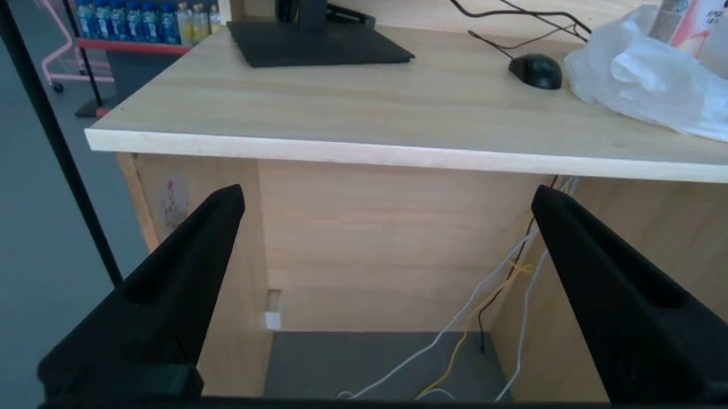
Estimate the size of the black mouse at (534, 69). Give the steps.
True size ≈ 7.1 cm
Opposite edges: (509, 63), (561, 76)
Size in pixels = √((561 - 509)² + (76 - 63)²) = 54 px
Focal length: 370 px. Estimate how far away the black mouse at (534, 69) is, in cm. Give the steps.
Depth = focal length × true size / size in pixels = 370 × 7.1 / 54 = 48.6 cm
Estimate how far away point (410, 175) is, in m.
0.881
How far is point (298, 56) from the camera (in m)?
0.452
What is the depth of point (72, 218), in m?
1.465
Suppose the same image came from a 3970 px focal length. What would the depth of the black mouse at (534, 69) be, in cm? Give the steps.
Depth = focal length × true size / size in pixels = 3970 × 7.1 / 54 = 522.0 cm
